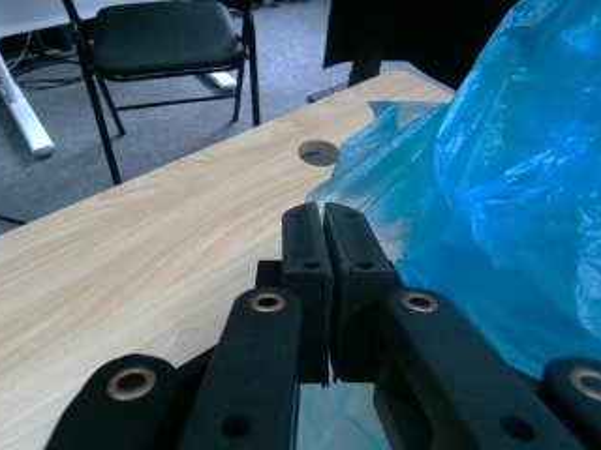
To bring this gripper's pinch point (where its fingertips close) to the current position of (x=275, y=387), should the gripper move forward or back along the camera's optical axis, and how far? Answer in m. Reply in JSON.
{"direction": "back", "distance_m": 0.061}

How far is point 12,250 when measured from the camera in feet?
1.156

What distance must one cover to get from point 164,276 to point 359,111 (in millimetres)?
344

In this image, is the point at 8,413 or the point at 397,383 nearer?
the point at 397,383

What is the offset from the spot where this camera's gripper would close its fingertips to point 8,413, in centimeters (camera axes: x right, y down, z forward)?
(-20.2, 12.0, 15.1)

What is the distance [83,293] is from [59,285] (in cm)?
2.3

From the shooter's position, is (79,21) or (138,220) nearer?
(138,220)

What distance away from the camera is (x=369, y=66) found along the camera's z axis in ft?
5.060

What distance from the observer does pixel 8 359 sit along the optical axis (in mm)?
288

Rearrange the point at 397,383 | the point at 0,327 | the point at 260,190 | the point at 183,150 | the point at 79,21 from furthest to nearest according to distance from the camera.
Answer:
the point at 183,150 > the point at 79,21 > the point at 260,190 > the point at 0,327 > the point at 397,383

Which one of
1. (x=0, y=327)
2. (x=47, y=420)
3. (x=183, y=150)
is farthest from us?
(x=183, y=150)

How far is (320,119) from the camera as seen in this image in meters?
0.530

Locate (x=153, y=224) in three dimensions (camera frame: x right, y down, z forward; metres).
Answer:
(-0.142, -0.001, 0.387)

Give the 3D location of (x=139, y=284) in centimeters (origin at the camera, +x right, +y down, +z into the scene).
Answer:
(-13.7, 5.0, 34.1)

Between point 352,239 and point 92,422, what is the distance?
0.060 meters

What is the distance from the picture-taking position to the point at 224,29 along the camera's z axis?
1.083m

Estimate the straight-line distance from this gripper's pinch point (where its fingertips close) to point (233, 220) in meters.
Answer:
0.293

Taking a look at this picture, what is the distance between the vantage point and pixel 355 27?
4.721 feet

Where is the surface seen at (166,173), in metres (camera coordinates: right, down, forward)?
(-0.146, -0.056, 0.437)

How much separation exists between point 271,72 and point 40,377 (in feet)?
5.752

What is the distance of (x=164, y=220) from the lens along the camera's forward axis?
39.1cm

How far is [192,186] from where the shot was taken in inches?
16.78

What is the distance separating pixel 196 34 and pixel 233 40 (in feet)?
0.328

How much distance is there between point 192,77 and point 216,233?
155.6 cm

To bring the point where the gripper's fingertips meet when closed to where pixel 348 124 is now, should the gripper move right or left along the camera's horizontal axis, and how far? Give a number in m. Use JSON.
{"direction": "right", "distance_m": 0.056}

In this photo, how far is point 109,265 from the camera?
351 mm

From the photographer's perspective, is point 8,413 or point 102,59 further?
point 102,59
